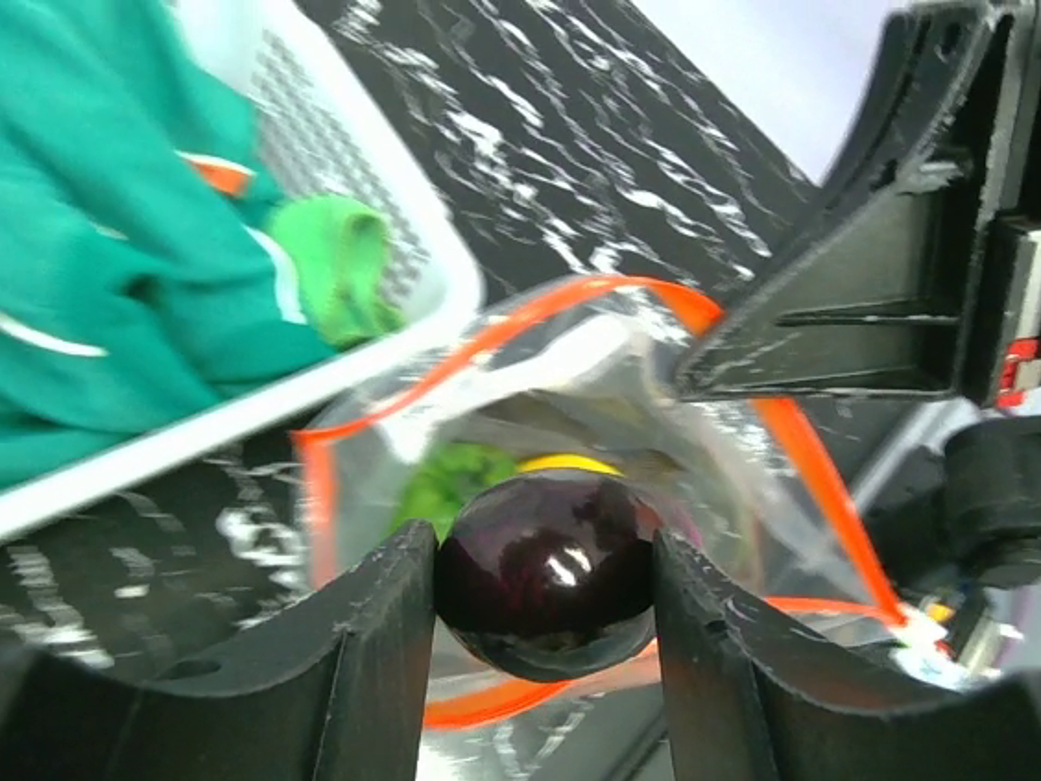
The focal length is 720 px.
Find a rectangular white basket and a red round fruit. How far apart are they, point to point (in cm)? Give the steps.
Rectangular white basket: at (329, 143), depth ≈ 38.6 cm
Red round fruit: at (543, 564), depth ≈ 13.4 cm
Gap in the image plane ≈ 22.3 cm
Depth gap = 38.6 - 13.4 = 25.2 cm
Distance = √(gap in the image plane² + depth gap²) = √(22.3² + 25.2²) = 33.7 cm
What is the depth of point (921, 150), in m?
0.174
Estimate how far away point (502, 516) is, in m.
0.141
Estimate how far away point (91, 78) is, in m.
0.284
